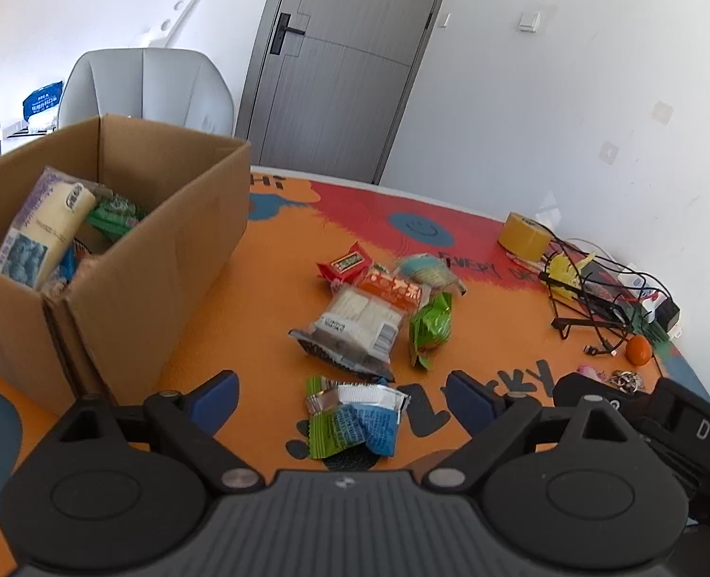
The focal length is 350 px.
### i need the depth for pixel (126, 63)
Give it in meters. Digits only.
0.587

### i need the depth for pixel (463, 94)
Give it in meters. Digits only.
1.278

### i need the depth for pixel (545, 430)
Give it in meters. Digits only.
0.084

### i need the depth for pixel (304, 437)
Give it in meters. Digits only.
0.178

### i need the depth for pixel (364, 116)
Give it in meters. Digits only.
1.781

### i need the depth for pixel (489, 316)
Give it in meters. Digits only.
0.335

